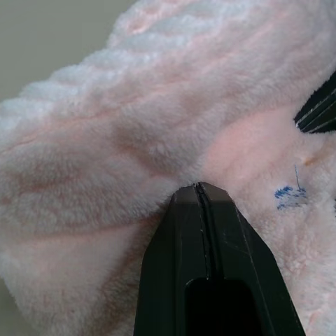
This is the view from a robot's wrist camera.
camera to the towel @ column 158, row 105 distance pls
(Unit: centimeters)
I'd estimate 7.8 cm.
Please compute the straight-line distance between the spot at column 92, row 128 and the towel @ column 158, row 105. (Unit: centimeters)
About 1.9 cm apart.
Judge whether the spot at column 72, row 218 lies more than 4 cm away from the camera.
yes
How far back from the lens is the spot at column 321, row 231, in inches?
About 3.4 in from the camera.
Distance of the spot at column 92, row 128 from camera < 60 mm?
no
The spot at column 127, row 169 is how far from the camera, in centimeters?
8.1 cm from the camera.
